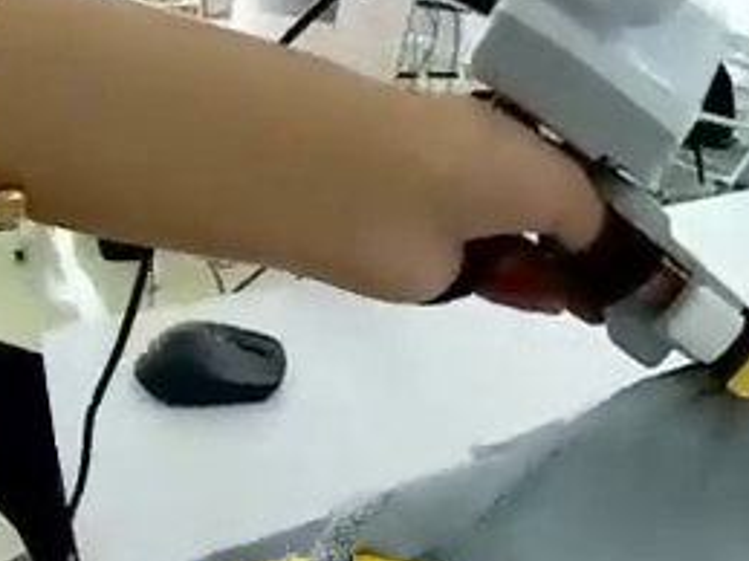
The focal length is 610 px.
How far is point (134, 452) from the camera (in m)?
0.351
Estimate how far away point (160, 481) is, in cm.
33.2
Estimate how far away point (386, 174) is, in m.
0.141
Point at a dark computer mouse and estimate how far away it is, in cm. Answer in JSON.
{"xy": [206, 362], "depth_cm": 38.7}
